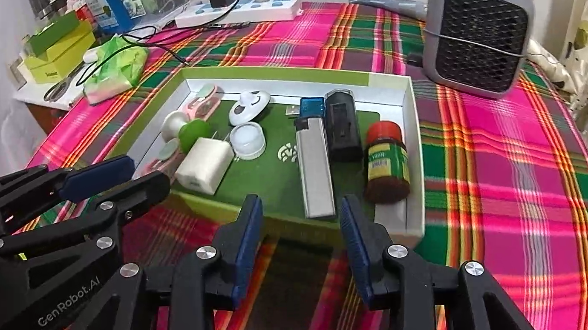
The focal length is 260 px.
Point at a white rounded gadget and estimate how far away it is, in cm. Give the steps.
Location: (252, 103)
Edge pixels: (232, 125), (261, 90)
Span in the image = √((261 − 232)² + (125 − 90)²) = 45 px
Real span ≈ 4.0 cm
Depth = focal length × real span ÷ span in the image = 260 × 4.0 ÷ 45 = 23.1 cm
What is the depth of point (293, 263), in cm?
15.1
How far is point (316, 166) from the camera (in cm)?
17.7
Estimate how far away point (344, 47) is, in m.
0.311
